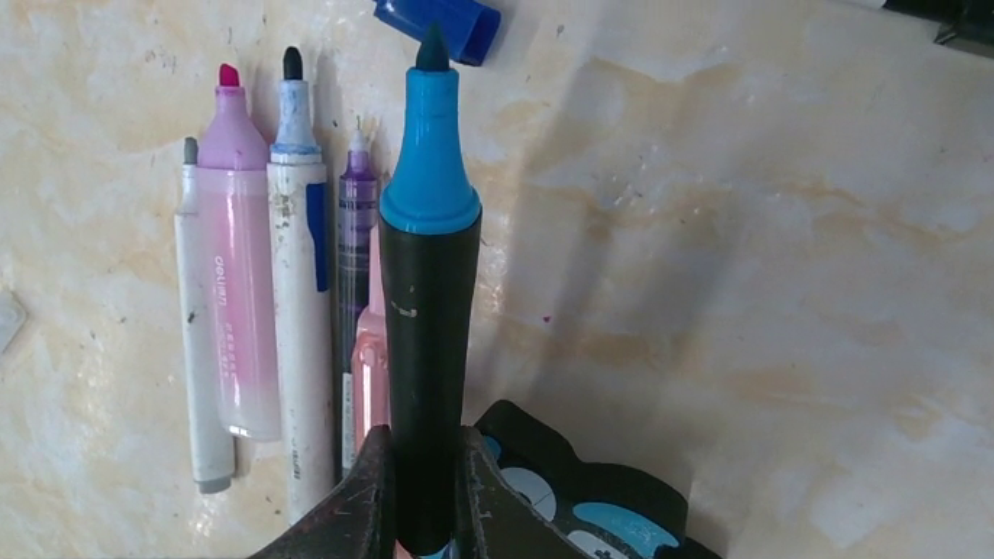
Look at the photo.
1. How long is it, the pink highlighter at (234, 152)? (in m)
Somewhere around 0.102 meters.
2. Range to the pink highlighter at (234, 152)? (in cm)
That's 15.9 centimeters.
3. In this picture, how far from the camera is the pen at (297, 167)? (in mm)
It's about 153 millimeters away.
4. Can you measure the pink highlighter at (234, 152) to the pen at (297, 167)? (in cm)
approx 1.9 centimeters
